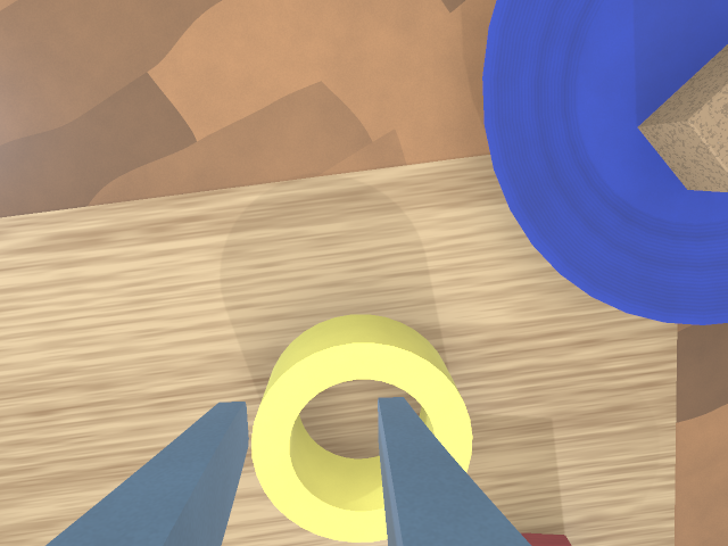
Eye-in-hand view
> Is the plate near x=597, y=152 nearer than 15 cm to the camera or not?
no
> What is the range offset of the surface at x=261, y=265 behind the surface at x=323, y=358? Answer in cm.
3.8
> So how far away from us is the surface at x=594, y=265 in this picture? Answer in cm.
26.9
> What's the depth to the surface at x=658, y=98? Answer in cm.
26.3
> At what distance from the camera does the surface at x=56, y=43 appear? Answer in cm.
25.1
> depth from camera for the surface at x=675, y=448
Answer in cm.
31.4
